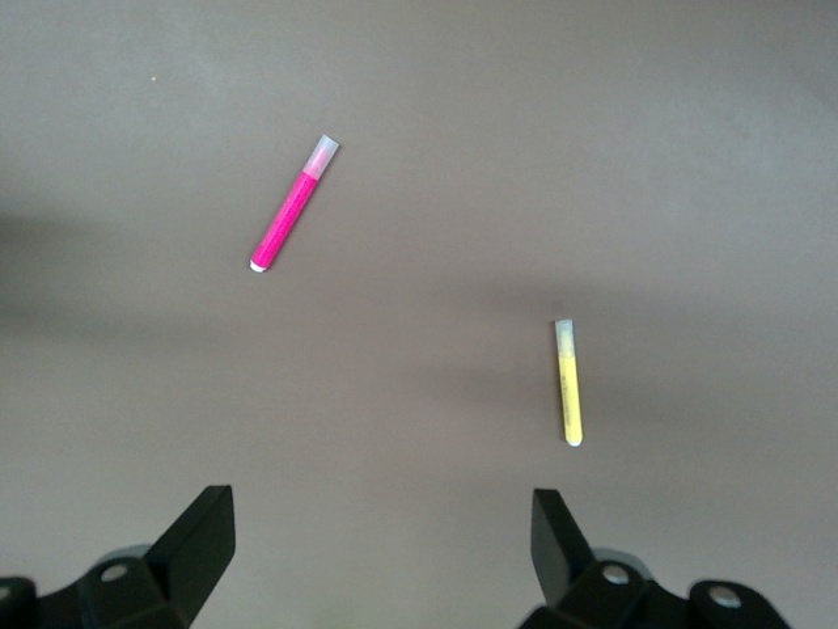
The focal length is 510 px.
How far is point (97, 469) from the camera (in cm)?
50.6
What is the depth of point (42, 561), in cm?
53.1
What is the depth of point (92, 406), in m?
0.488
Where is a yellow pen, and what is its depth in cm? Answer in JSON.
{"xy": [571, 412], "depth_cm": 50.4}
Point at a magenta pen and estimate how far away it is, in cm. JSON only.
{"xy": [304, 186], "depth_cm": 43.4}
